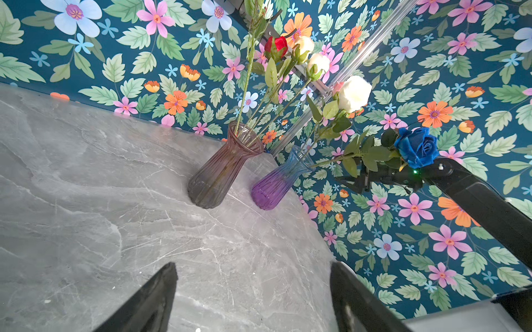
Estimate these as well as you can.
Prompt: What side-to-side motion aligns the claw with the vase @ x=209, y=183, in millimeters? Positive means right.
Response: -117

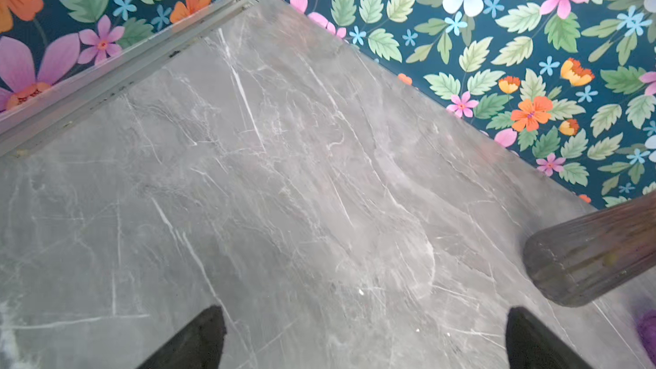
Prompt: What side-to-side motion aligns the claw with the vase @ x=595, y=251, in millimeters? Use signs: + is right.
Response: +288

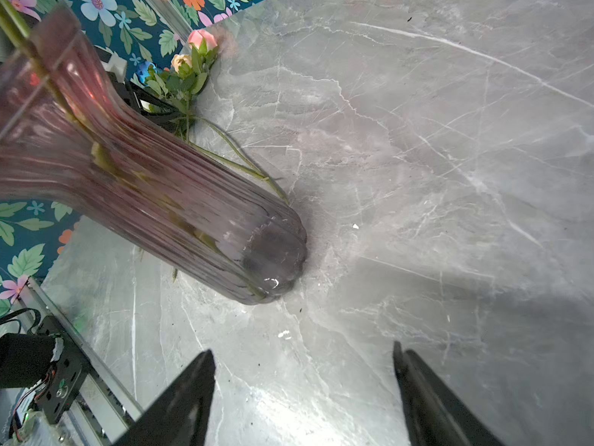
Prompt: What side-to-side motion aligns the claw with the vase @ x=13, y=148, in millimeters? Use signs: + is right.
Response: -108

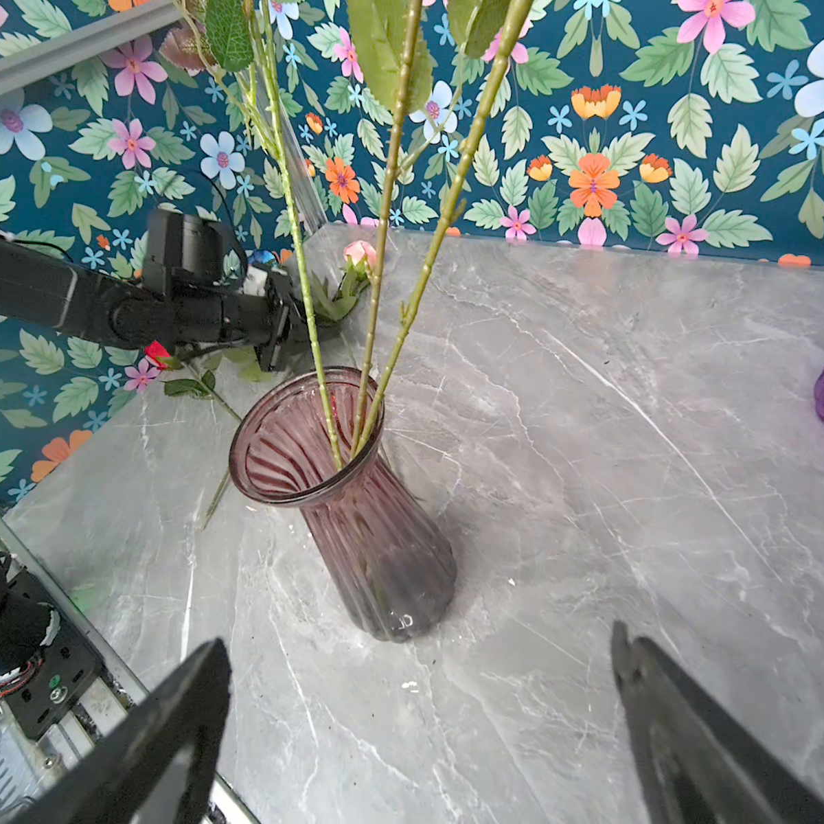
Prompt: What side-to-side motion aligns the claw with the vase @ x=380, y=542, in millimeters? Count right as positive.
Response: -24

